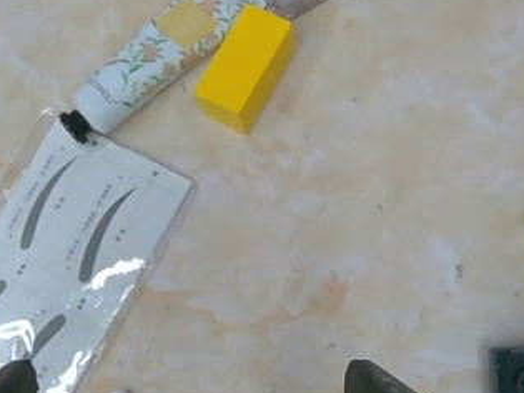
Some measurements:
Give your best guess for how wide the yellow block at x=247, y=69 is.
I'd say 3.0 centimeters.
how big is the yellow block at x=247, y=69 lengthwise
Somewhere around 5.3 centimeters.
What's the depth of the yellow block at x=247, y=69 in this frame?
That's 32.5 centimeters.
